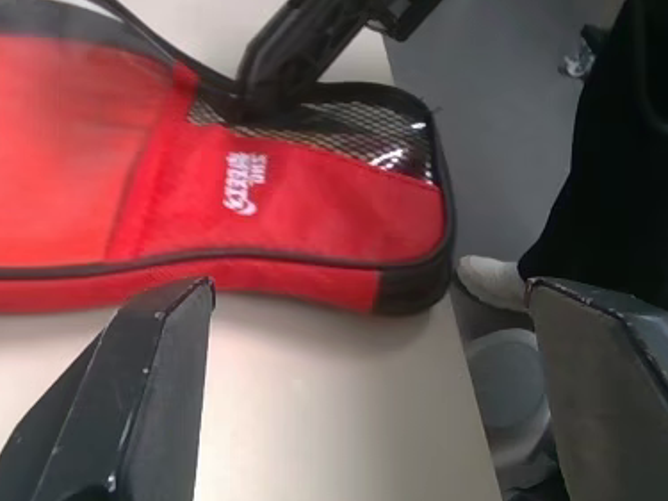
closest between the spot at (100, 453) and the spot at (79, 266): The spot at (100, 453)
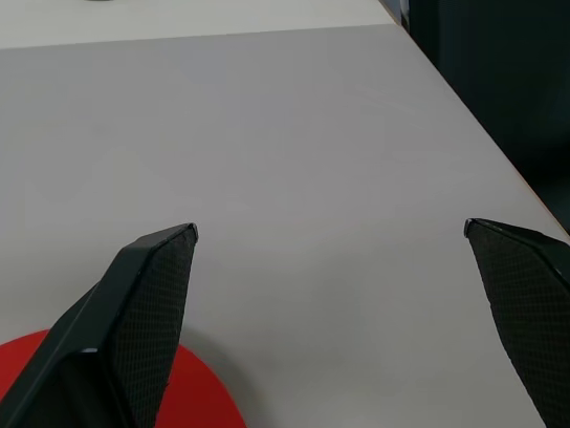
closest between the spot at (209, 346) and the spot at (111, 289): The spot at (111, 289)
